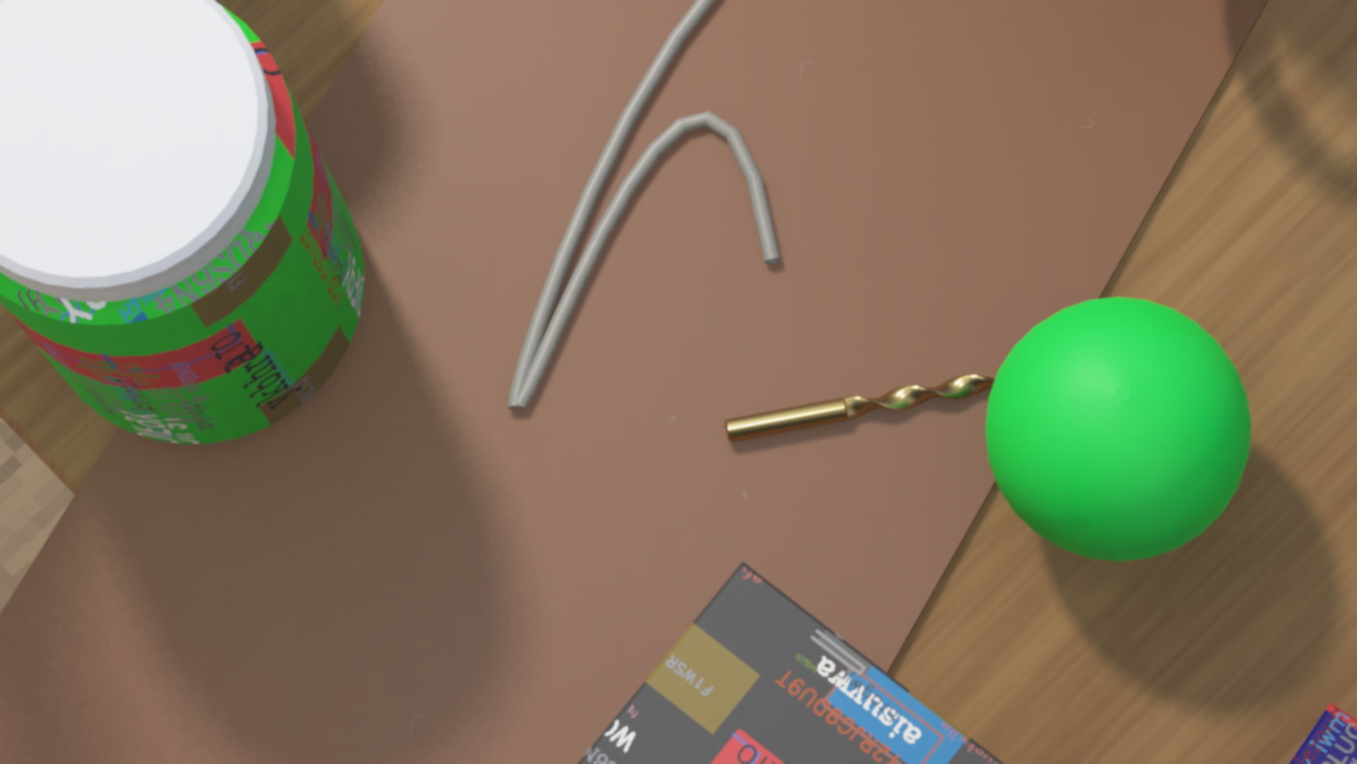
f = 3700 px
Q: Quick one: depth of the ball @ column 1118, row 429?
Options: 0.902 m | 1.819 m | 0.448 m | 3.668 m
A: 0.902 m
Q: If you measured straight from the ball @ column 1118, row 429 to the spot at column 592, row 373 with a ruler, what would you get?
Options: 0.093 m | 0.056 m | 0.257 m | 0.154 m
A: 0.154 m
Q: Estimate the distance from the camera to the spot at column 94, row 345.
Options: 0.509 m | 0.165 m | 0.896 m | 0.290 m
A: 0.896 m
